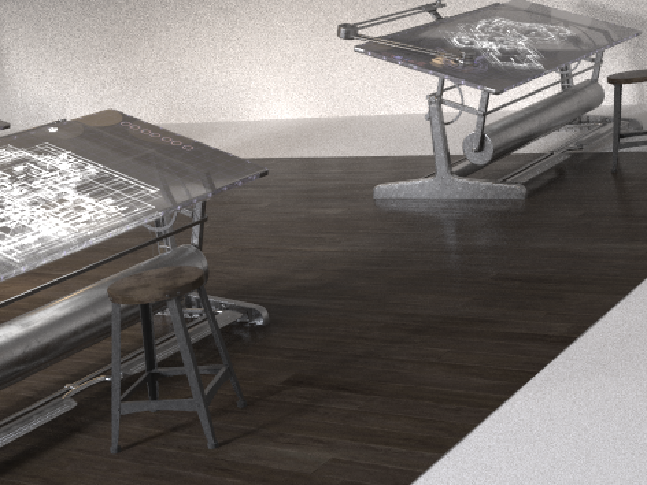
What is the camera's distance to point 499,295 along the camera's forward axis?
4.99 meters

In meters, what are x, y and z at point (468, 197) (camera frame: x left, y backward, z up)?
(-0.80, -6.69, 0.25)

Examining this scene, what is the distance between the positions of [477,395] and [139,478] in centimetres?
111

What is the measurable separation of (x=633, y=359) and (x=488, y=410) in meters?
0.58

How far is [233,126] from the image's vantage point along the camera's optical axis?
1068 centimetres

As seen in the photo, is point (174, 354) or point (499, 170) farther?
point (499, 170)

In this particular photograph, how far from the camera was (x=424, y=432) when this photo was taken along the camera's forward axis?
3.81 m

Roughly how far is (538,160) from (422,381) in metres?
3.19

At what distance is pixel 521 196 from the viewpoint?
21.3ft

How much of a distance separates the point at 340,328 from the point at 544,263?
1.02m

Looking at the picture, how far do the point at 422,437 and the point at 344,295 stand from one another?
1.60 meters

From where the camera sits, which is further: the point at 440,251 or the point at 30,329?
the point at 440,251

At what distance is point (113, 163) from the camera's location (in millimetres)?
4921

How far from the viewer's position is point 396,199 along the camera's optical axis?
6.95 m

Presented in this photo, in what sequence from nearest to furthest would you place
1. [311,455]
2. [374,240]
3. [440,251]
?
[311,455], [440,251], [374,240]

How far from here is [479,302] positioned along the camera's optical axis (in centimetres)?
494

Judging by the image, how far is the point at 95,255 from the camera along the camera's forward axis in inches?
265

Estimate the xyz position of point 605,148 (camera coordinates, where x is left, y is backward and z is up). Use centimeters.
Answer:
(-174, -743, 58)

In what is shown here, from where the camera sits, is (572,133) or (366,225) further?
(572,133)

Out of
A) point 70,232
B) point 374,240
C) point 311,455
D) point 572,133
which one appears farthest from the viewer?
point 572,133

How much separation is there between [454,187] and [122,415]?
292 cm

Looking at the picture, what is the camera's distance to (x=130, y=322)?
16.7 feet

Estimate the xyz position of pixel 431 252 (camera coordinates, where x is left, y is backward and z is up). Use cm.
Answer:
(-51, -575, -5)
